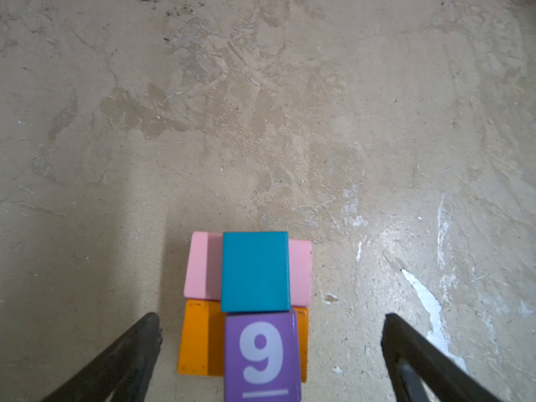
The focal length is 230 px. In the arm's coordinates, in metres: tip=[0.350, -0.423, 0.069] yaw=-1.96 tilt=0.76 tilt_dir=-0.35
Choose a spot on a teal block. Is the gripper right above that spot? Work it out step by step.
Teal block: at (254, 271)
Going straight down, the gripper lands at: (269, 330)
Gap right in the image ≈ -0.006 m
Gap up in the image ≈ 0.022 m
Image right, in the arm's axes = (cos(yaw), sin(yaw)) = (cos(-1.96), sin(-1.96)) = (-0.379, -0.925)
Image up, in the arm's axes = (-sin(yaw), cos(yaw)) = (0.925, -0.379)
Move = gap right * image right + gap up * image up = -0.006 * (-0.379, -0.925) + 0.022 * (0.925, -0.379) = (0.023, -0.003) m
Target = tip + move = (0.350, -0.423) + (0.023, -0.003) = (0.373, -0.426) m
Length of the move = sqrt(0.023^2 + (-0.003)^2) = 0.023 m
Lined up (within 0.02 m)? 0.023 >= 0.02, so no
